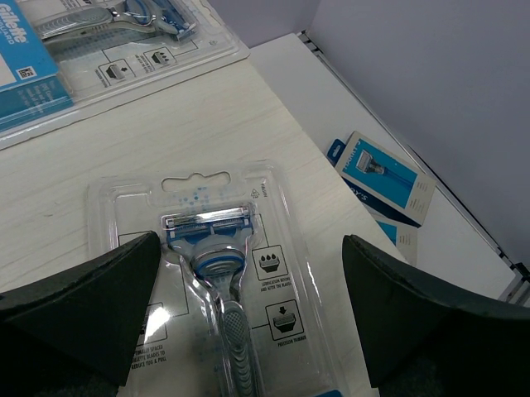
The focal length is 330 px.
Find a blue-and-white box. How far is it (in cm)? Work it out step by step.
Location: (383, 181)
Edges: (330, 149), (428, 207)
Size in the image = √((428 - 330)² + (207 - 149)²) = 114 px
Real size ≈ 20.9 cm
Depth = focal length × real size / size in the image = 330 × 20.9 / 114 = 60.5 cm
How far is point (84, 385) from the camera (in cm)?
8.7
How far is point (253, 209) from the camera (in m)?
0.171
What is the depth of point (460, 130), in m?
0.636
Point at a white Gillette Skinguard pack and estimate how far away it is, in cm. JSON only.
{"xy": [233, 328], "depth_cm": 14.1}
